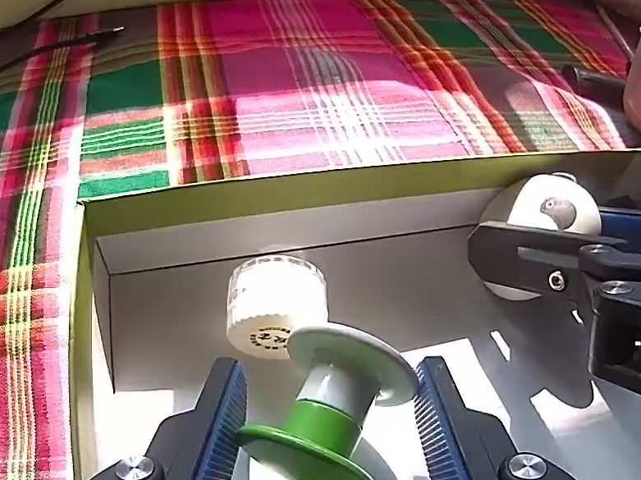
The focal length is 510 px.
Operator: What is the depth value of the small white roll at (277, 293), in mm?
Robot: It's about 127 mm away.
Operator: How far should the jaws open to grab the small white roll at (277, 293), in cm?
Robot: Around 2.6 cm, I'd say.
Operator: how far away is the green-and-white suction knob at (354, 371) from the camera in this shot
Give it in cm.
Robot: 11.1 cm, roughly.
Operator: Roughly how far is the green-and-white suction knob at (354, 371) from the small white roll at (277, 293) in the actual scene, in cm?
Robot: About 2.9 cm.
